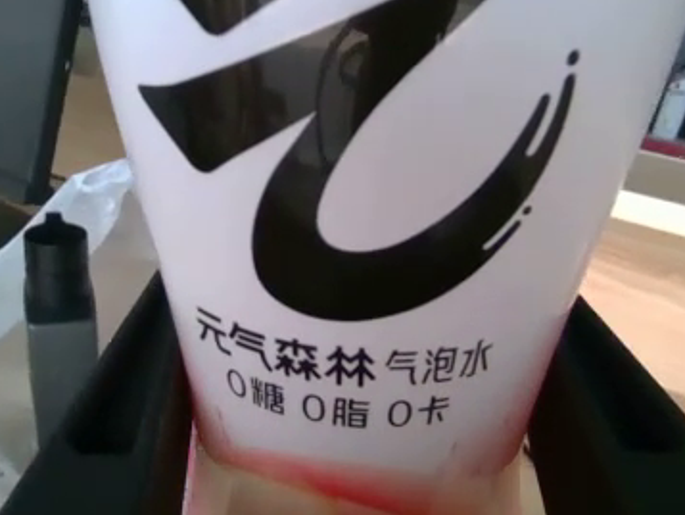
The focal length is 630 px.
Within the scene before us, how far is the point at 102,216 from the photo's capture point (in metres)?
0.386

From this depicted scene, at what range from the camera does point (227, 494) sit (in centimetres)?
9.5

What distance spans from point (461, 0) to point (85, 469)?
0.064 metres

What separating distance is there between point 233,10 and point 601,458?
6.5 cm

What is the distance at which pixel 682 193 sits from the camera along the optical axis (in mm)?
410

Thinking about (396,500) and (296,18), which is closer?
(296,18)

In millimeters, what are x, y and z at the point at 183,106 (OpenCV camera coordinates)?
(-15, -14, 59)

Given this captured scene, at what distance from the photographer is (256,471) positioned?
3.46 inches

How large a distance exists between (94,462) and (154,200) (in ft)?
0.106

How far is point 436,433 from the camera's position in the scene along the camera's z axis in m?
0.081

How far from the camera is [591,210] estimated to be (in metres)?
0.070

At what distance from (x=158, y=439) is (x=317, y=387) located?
2.2cm

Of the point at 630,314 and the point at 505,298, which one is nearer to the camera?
the point at 505,298

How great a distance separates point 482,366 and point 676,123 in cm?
199.5

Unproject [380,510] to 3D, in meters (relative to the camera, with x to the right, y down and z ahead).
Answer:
(0.005, 0.036, 0.087)

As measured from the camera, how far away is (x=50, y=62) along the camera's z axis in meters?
0.387

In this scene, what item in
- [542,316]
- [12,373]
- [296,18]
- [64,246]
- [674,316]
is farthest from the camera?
[674,316]

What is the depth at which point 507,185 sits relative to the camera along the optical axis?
62 mm

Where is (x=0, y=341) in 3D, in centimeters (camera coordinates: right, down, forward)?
(-20.1, 4.9, 35.5)

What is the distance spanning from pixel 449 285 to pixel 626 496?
32mm

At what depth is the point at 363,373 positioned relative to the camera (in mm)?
73

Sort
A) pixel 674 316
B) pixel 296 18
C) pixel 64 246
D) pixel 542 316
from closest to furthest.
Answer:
pixel 296 18, pixel 542 316, pixel 64 246, pixel 674 316

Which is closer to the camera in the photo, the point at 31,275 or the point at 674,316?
the point at 31,275
